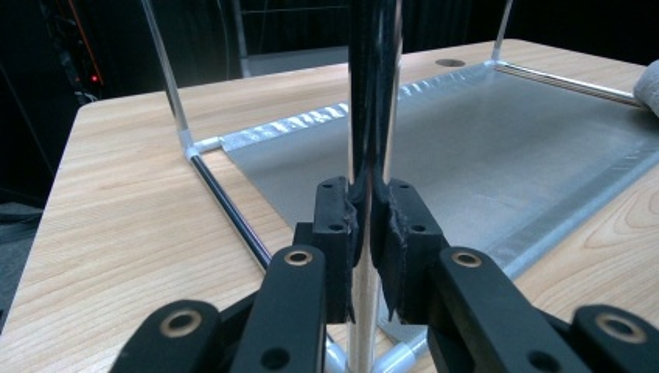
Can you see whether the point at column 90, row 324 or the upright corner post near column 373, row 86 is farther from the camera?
the point at column 90, row 324
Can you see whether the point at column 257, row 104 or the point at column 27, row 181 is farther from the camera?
the point at column 27, row 181
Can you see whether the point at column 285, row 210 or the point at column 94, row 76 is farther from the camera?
the point at column 94, row 76
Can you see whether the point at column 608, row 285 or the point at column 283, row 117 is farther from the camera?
the point at column 283, row 117
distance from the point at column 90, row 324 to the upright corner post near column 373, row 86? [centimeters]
19.6 centimetres
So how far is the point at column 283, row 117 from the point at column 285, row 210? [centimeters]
17.3 centimetres
